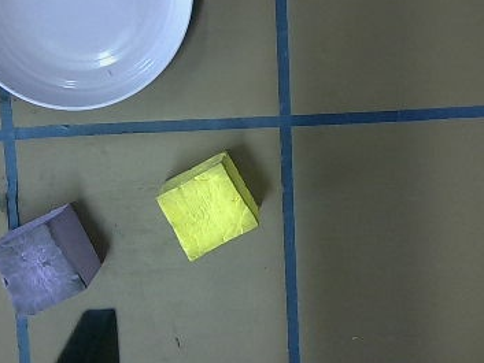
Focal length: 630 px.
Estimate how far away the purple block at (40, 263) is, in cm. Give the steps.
Physical span ≈ 7.6 cm
Edges: (3, 282), (90, 240)
Span in the image = √((90 − 3)² + (282 − 240)²) = 97 px
Depth = focal length × physical span ÷ span in the image = 630 × 7.6 ÷ 97 = 49.4 cm
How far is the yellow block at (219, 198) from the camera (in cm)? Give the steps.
Physical span ≈ 7.0 cm
Edges: (170, 226), (247, 184)
Span in the image = √((247 − 170)² + (226 − 184)²) = 88 px
Depth = focal length × physical span ÷ span in the image = 630 × 7.0 ÷ 88 = 50.1 cm
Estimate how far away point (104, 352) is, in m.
0.133
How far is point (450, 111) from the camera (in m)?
0.548
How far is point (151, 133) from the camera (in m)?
0.550
